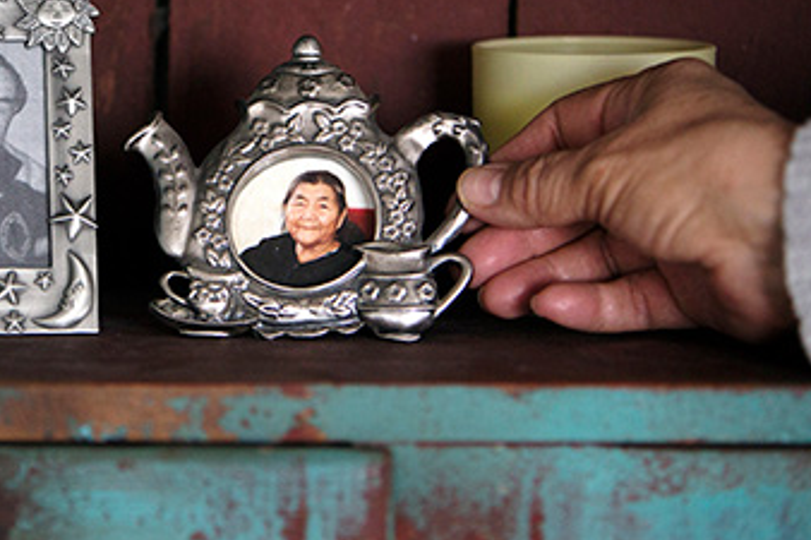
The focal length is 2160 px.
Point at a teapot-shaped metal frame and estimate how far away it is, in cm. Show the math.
Position in the image: (253, 210)
Edges: (157, 224), (483, 162)
Size in pixels = sqrt((483 - 157)^2 + (224 - 162)^2) = 332 px
Real size: about 11.3 cm
Depth = focal length * real size / size in pixels = 2160 * 11.3 / 332 = 73.5 cm
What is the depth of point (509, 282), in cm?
76.1
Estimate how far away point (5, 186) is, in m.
0.74
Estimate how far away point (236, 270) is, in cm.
73.2
